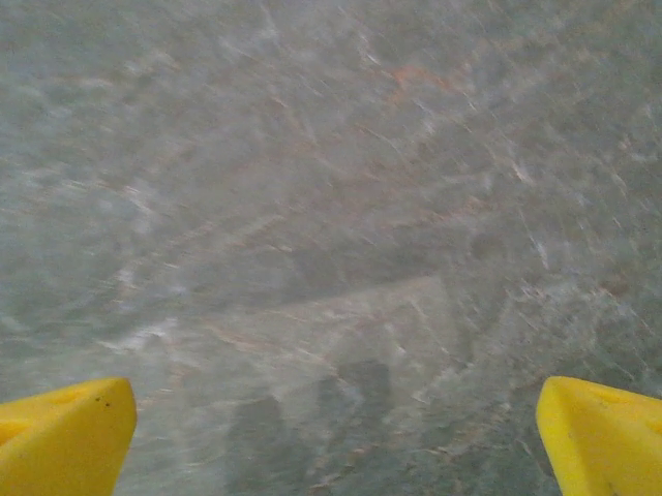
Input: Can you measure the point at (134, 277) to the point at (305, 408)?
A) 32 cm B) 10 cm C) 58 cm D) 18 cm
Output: B
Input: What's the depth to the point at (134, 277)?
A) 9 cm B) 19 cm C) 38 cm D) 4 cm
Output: B
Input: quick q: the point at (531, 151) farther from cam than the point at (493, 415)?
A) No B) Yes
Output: B
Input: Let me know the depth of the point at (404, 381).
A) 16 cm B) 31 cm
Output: A
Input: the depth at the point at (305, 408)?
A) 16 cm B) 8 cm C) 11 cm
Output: A
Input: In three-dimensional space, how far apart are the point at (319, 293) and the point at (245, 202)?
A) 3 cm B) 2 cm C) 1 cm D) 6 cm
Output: D
